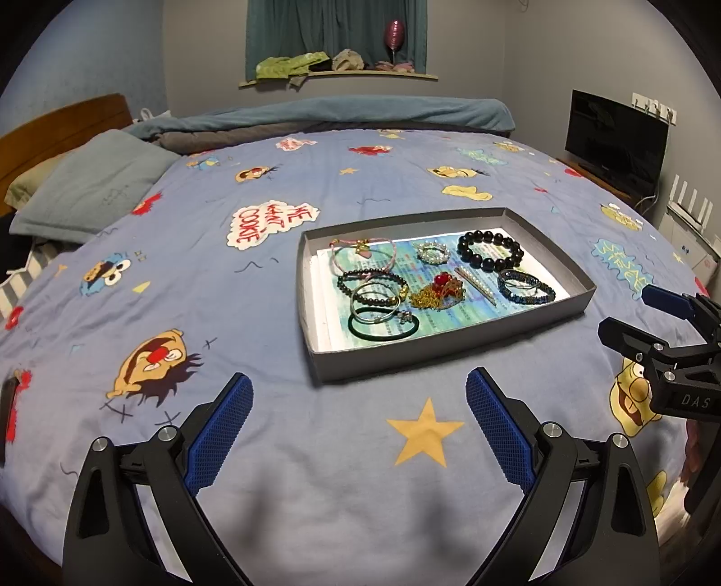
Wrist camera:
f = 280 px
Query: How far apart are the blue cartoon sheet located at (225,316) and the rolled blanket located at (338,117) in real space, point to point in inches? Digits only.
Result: 41.7
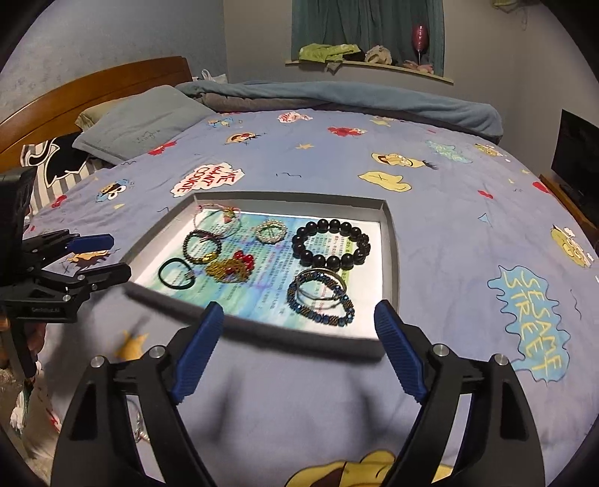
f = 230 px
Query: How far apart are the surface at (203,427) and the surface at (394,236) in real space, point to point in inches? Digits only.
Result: 9.5
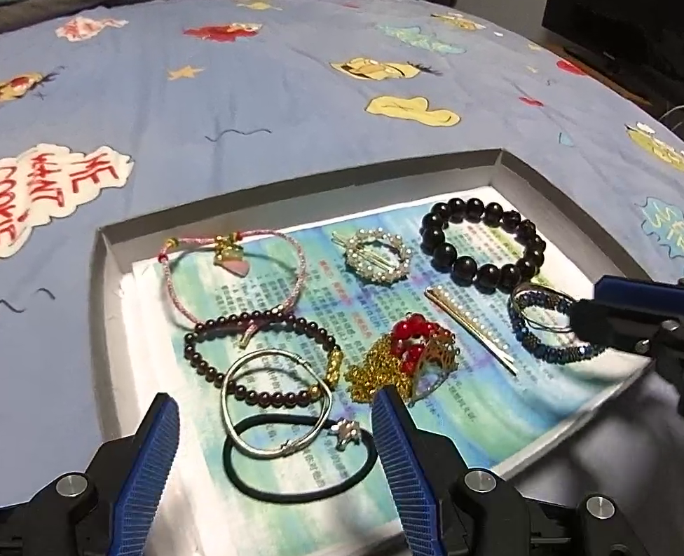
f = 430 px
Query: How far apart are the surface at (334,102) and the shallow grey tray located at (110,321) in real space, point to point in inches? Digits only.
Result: 13.1
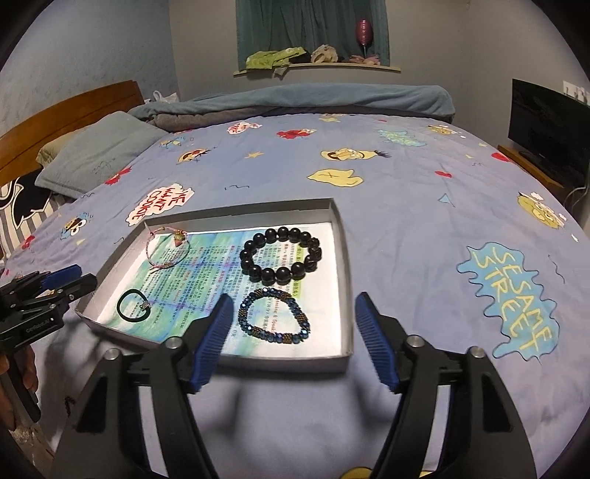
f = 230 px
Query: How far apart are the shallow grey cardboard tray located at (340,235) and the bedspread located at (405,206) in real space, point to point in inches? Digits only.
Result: 5.8
